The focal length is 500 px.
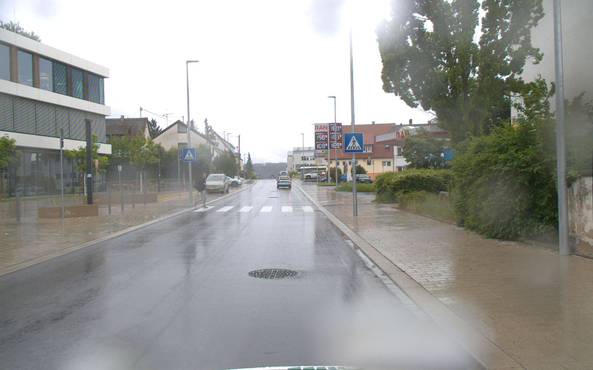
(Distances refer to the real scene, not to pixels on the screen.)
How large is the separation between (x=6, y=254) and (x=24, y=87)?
4096 cm

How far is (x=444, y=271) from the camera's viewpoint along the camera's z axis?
308 inches

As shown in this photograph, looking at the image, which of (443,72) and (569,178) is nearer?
(569,178)

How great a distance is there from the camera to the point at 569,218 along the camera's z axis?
880cm

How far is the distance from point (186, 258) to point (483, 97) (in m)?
18.3

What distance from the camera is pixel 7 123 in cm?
4317

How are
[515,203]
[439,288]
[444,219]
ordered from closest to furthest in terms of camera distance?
1. [439,288]
2. [515,203]
3. [444,219]

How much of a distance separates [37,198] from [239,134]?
66.1ft

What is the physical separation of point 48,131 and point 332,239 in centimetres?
3902

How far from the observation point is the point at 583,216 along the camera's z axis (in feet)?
28.4

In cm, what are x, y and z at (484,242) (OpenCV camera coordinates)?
(395, 124, 1075)

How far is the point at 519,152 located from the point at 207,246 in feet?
71.3

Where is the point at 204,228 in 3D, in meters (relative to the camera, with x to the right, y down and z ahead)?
(-4.81, 2.23, 24.77)

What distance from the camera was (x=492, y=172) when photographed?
11.6 meters

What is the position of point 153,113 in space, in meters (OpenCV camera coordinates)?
(-8.54, -3.79, 28.77)

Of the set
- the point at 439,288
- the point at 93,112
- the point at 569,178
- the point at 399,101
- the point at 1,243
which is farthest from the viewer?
the point at 93,112

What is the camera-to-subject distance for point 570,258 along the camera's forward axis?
8.63 meters

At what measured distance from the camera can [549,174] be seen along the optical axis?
10.00 m

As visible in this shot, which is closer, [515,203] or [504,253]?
[504,253]

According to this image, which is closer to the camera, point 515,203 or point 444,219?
point 515,203

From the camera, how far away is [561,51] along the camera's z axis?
883 centimetres

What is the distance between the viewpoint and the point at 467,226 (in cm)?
1359

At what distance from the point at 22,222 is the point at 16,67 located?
109 feet
